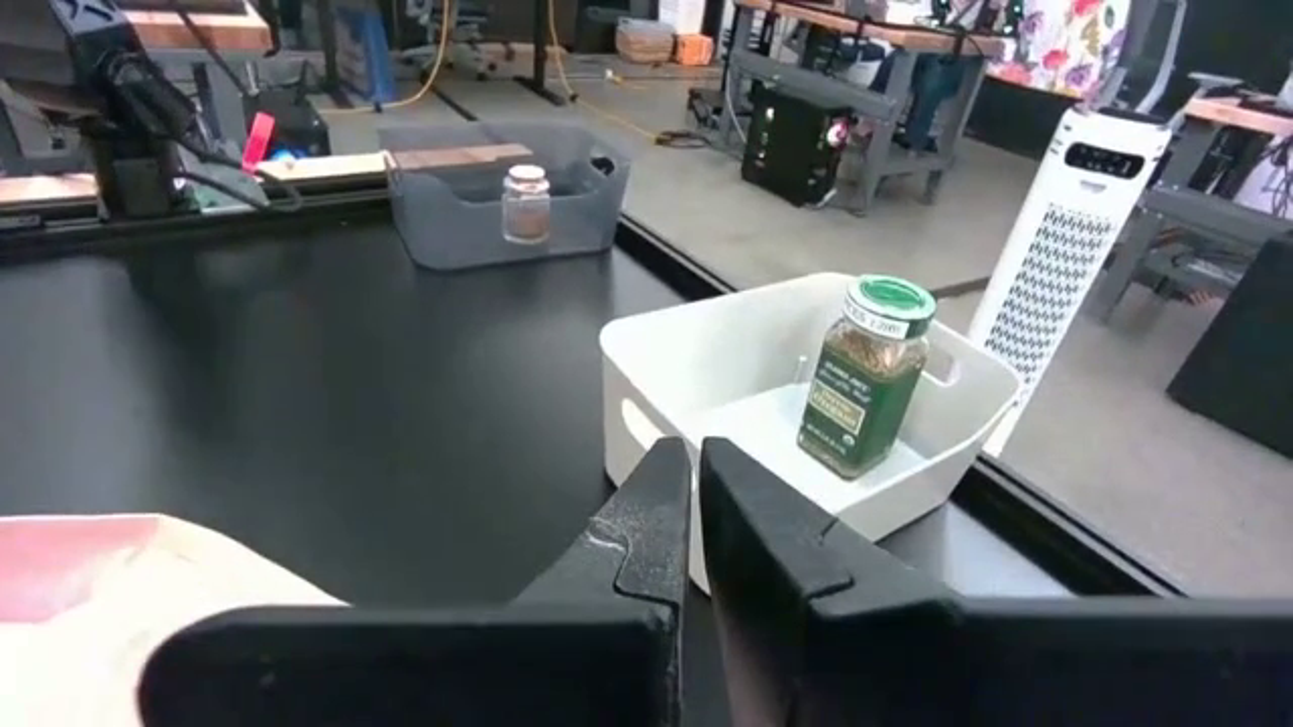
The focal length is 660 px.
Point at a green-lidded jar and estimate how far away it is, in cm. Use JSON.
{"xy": [869, 374], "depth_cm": 33.7}
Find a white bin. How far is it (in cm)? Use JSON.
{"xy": [698, 364], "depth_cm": 38.7}
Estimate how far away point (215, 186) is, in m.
0.543
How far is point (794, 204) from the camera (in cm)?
331.0
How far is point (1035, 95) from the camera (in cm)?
407.7
